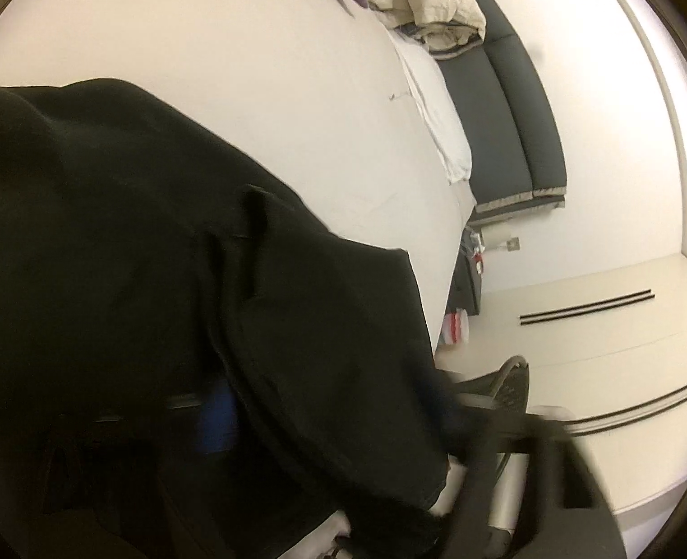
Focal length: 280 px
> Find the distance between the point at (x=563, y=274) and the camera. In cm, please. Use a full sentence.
The distance between the camera and the point at (x=563, y=274) comes out to 148.0cm.
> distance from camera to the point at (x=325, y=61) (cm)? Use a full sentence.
The range from the camera to the point at (x=325, y=61) is 30.6cm.
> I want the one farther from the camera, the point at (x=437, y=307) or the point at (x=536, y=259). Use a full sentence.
Out of the point at (x=437, y=307) and the point at (x=536, y=259), the one further from the camera is the point at (x=536, y=259).
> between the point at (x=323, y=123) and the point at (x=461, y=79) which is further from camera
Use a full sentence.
Of the pair the point at (x=323, y=123) and the point at (x=461, y=79), the one farther out is the point at (x=461, y=79).
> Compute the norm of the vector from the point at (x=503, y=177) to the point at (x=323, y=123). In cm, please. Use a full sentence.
The actual distance between the point at (x=503, y=177) and the point at (x=323, y=123) is close to 149.1cm.
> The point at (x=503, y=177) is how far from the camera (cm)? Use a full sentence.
From where the picture was taken, the point at (x=503, y=177) is about 134.4cm away.
